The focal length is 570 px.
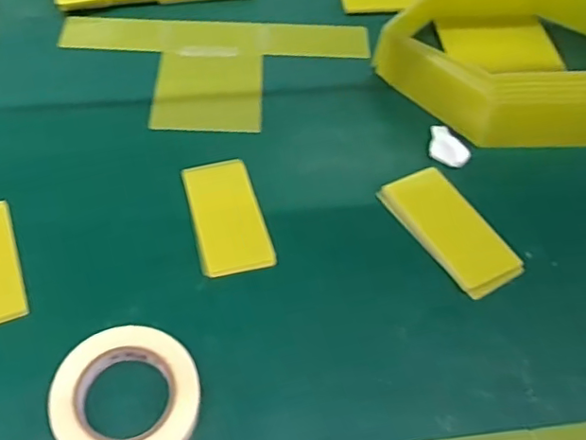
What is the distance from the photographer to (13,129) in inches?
26.15

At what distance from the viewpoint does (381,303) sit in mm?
562

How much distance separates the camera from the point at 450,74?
2.178ft

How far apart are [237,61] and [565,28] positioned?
17.75 inches

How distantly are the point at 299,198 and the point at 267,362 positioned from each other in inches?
7.60

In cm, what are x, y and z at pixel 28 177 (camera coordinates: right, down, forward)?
(-31.1, -5.0, 64.6)

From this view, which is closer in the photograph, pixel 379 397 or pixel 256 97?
pixel 379 397

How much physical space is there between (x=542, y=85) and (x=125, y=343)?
1.954ft

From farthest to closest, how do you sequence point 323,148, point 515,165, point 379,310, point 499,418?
point 515,165 → point 323,148 → point 379,310 → point 499,418

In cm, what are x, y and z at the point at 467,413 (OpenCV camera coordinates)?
(14.5, 16.4, 50.3)

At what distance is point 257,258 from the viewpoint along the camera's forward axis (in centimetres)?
57.2

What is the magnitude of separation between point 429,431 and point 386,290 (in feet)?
0.433

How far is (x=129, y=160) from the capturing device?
664 millimetres

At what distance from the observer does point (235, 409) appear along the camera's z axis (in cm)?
48.8

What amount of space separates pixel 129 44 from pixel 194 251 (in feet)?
1.101

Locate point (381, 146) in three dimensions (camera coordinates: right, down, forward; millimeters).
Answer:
(101, -86, 688)

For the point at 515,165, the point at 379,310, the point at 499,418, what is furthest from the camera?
the point at 515,165

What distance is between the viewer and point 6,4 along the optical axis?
76.6cm

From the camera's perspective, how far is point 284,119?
70.9 centimetres

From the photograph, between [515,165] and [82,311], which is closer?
[82,311]

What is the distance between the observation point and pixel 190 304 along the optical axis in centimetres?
54.5

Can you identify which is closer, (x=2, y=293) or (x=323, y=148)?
(x=2, y=293)

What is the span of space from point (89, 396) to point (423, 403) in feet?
0.946
